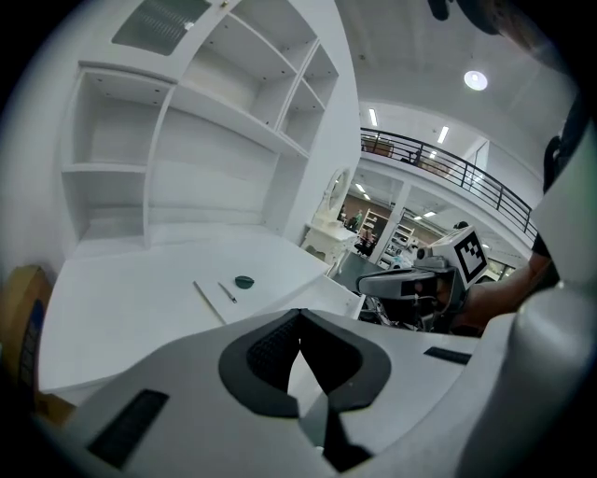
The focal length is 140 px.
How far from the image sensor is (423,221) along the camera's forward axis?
4.11m

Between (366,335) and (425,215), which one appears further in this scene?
(425,215)

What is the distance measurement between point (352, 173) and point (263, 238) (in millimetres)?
1903

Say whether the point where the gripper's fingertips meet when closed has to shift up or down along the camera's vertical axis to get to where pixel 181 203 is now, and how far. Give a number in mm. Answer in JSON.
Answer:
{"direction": "up", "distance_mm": 231}

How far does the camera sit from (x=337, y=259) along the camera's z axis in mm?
1681

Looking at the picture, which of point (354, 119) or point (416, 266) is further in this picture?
point (354, 119)

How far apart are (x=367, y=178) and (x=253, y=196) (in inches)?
189.23

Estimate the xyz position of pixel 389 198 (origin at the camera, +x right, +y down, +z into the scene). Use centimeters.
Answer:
(322.7, -147.5, 432.2)

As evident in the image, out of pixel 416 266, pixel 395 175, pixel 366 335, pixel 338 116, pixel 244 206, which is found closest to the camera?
pixel 366 335

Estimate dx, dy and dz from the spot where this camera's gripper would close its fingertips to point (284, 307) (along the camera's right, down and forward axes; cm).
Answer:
(-6.0, 21.7, 42.5)

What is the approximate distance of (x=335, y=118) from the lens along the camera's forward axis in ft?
3.45

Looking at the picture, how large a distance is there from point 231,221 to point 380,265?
4062 millimetres

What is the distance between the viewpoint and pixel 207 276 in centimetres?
36.2

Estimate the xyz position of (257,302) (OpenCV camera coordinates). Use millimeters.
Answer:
(-104, 166, 351)

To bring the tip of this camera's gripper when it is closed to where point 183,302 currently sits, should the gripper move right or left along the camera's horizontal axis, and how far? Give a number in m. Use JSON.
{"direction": "left", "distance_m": 0.268}

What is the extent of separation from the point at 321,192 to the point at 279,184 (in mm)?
802

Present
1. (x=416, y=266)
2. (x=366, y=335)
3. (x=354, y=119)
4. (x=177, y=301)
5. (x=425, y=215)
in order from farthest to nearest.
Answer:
(x=425, y=215) > (x=354, y=119) > (x=177, y=301) > (x=416, y=266) > (x=366, y=335)

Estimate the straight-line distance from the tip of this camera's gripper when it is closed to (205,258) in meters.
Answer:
0.46

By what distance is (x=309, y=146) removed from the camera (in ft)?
2.39

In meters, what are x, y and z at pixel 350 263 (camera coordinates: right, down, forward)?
(1.242, 0.544, 3.162)

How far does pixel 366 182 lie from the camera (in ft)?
15.01

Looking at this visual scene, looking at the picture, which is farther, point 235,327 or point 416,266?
point 416,266

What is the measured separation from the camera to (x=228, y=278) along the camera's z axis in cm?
39.2

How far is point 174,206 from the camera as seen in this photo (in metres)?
0.53

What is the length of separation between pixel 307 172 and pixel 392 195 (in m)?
4.82

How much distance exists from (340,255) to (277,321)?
1.85 meters

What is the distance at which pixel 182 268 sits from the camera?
34.5 centimetres
